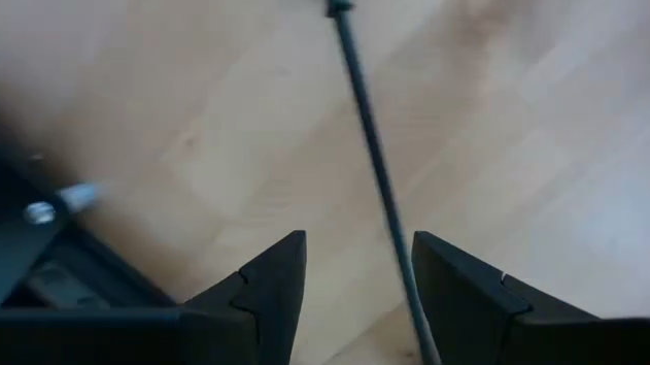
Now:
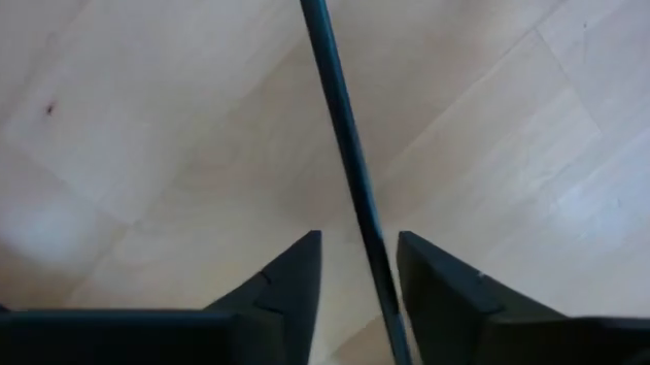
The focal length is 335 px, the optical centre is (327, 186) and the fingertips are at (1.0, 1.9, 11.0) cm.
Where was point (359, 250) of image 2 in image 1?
[388, 245]
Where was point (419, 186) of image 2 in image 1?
[434, 197]
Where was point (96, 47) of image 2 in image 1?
[222, 107]
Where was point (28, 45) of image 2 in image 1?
[183, 106]
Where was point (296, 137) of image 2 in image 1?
[345, 164]
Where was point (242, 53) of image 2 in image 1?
[310, 111]
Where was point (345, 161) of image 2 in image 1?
[379, 179]
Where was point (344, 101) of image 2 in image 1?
[377, 140]
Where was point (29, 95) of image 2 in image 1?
[179, 135]
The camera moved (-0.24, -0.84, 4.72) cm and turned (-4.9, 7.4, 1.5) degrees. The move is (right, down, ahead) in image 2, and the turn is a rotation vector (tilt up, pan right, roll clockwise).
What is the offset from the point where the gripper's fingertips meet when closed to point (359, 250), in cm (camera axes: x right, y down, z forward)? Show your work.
Same point in image 1: (388, 245)
Lens distortion: small
Corrected for the turn = (388, 245) rotated by (4.9, -7.4, -1.5) degrees = (345, 214)
Parallax in y = 214 - 250 = -36 px
Pixels from centre = 214 - 186 = 28 px
Depth = (focal length * move down - pixels from centre * move ahead) / parallax = (335 * (-0.84) - 28 * 4.72) / (-36) = (-281.4 - 132.16) / (-36) = -413.56 / (-36) = 11.5 cm
Right of the camera = (x - centre x) * depth / focal length = (359 - 327) * 11.5 / 335 = 1.1 cm
Down from the camera = (y - centre y) * depth / focal length = (250 - 186) * 11.5 / 335 = 2.2 cm
From the fingertips = (right, down, depth) - fingertips = (1.1, 2.2, 11.5) - (1.0, 1.9, 11.0) = (0.1, 0.3, 0.5) cm
Between the fingers? yes
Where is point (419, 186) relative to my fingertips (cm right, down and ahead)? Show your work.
Same point in image 1: (434, 197)
Lens distortion: small
Corrected for the turn = (434, 197) rotated by (4.9, -7.4, -1.5) degrees = (388, 166)
Parallax in x = 388 - 419 = -31 px
Pixels from centre = 388 - 327 = 61 px
Depth = (focal length * move right - pixels from centre * move ahead) / parallax = (335 * (-0.24) - 61 * 4.72) / (-31) = (-80.4 - 287.92) / (-31) = -368.32 / (-31) = 11.9 cm
Right of the camera = (x - centre x) * depth / focal length = (419 - 327) * 11.9 / 335 = 3.3 cm
Down from the camera = (y - centre y) * depth / focal length = (186 - 186) * 11.9 / 335 = 0.0 cm
From the fingertips = (right, down, depth) - fingertips = (3.3, 0.0, 11.9) - (1.0, 1.9, 11.0) = (2.3, -1.9, 0.9) cm
Between the fingers? no
